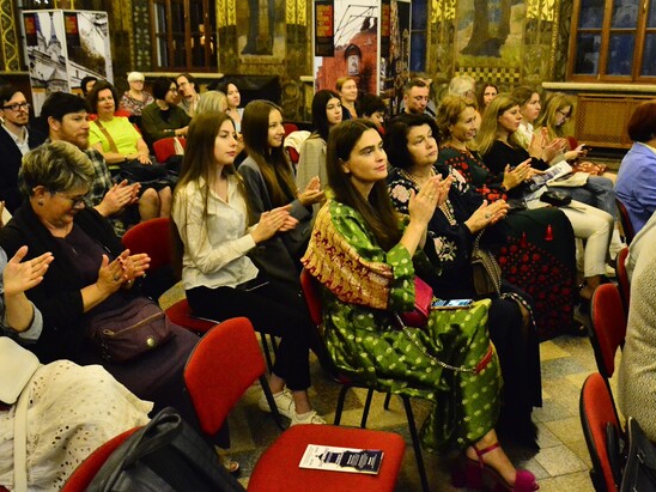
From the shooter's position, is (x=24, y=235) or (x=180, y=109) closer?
(x=24, y=235)

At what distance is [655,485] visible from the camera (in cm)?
149

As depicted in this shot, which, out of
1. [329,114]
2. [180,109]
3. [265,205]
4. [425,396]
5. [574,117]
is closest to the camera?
[425,396]

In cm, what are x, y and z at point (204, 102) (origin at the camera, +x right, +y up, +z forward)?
(-112, 130, 580)

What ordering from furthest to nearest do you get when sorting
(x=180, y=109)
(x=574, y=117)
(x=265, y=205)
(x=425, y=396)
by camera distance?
(x=574, y=117) → (x=180, y=109) → (x=265, y=205) → (x=425, y=396)

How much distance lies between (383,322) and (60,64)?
843 cm

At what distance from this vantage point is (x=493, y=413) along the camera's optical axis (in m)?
2.48

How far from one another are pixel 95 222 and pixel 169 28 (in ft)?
35.5

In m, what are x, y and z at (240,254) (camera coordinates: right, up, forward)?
(-0.41, -0.04, 3.01)

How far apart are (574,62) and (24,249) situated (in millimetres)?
9467

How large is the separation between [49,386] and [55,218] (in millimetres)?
858

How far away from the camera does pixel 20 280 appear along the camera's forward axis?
206cm

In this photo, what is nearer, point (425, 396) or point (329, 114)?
point (425, 396)

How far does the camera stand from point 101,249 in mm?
2750

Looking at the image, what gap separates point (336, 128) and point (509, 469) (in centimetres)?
155

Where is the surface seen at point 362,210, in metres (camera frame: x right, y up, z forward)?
(0.14, 0.15, 2.62)

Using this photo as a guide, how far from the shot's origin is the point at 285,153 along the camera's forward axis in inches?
158

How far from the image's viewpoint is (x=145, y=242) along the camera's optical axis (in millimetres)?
3268

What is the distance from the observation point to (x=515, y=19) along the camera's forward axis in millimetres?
9682

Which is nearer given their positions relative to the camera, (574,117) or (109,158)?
(109,158)

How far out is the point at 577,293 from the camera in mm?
4252

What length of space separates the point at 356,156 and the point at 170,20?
11.1 meters

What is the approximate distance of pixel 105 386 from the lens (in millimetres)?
1963
